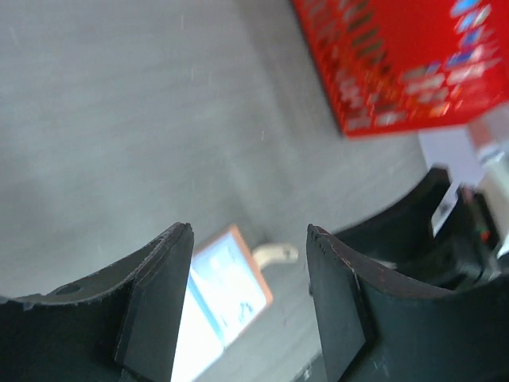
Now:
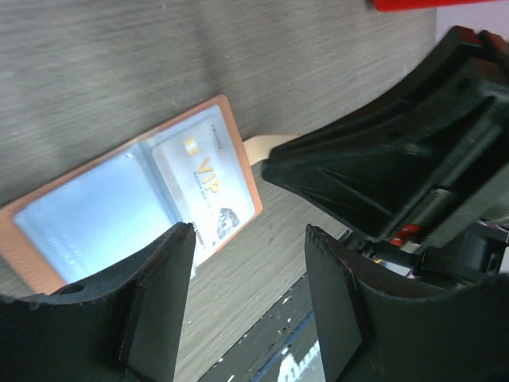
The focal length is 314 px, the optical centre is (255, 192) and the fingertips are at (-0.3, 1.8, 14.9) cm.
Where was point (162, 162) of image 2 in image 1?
[196, 275]
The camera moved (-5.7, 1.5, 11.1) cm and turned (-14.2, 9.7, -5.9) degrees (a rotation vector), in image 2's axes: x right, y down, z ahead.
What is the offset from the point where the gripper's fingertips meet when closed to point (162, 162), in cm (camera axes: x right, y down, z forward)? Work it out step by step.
In image 1: (196, 275)
Lens distortion: small
Without the rotation = (196, 275) rotated by (14.2, -9.7, 5.9) degrees = (137, 188)
Disparity in y = 188 - 162 = 26 px
Pixels from centre = 188 - 192 = -4 px
Depth = (focal length · move down - pixels from centre · move ahead) / disparity = (314 · 1.5 - (-4) · 11.1) / 26 = (471 - (-44.4)) / 26 = 515.4 / 26 = 19.8 cm
Right of the camera = (x - centre x) · depth / focal length = (162 - 255) · 19.8 / 314 = -5.9 cm
Down from the camera = (y - centre y) · depth / focal length = (162 - 192) · 19.8 / 314 = -1.9 cm
Offset = (right, down, depth) - fingertips = (-5.9, -1.9, 19.8) - (-0.3, 1.8, 14.9) = (-5.6, -3.7, 4.9) cm
Between the fingers? no
